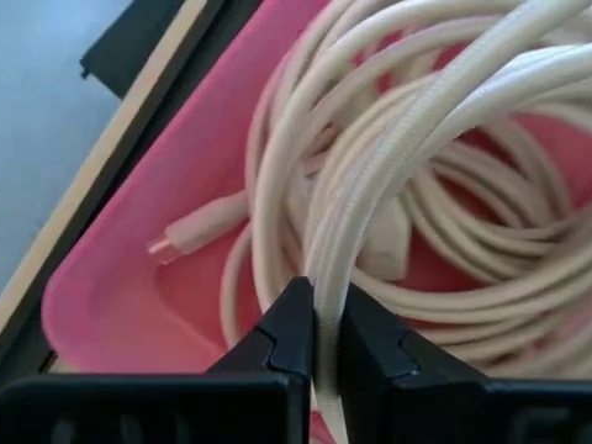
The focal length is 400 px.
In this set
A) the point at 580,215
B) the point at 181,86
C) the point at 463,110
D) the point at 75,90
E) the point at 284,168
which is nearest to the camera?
the point at 463,110

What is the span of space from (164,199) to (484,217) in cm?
12.4

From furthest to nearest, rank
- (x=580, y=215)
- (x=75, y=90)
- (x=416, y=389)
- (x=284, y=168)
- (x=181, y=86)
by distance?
(x=75, y=90)
(x=181, y=86)
(x=580, y=215)
(x=284, y=168)
(x=416, y=389)

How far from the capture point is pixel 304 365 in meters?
0.06

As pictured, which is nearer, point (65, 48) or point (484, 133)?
point (484, 133)

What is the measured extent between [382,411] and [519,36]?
0.08 metres

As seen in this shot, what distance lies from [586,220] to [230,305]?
0.13 m

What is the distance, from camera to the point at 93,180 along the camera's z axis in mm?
164

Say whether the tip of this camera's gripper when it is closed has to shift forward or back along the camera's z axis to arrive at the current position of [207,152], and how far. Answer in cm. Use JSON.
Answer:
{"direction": "forward", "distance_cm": 4.6}

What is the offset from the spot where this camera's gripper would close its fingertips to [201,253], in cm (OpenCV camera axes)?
(-4.7, -0.7, 6.1)

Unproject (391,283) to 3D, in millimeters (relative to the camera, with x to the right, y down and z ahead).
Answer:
(36, 23, 153)

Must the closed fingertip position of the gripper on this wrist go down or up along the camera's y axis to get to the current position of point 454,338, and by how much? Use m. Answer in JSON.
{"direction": "down", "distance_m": 0.021}

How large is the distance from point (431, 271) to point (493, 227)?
0.090ft

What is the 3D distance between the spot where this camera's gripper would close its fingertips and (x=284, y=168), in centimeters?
4.1

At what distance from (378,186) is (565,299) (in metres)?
0.10

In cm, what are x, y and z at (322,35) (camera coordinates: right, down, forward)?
(0.8, -5.9, 12.7)

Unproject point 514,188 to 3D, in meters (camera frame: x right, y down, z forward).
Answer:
(0.080, -0.012, 0.149)

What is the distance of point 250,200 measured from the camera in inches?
5.60

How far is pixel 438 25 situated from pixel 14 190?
1.19 meters

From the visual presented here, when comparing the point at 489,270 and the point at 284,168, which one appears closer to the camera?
the point at 284,168

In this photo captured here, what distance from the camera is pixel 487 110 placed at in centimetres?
9.2

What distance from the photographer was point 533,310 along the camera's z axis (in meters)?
0.14

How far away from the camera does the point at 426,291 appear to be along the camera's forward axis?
6.10 inches

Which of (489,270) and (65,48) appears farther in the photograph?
(65,48)

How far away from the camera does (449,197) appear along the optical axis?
0.14 metres

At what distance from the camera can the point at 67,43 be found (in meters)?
1.03

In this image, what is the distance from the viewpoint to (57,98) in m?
1.02
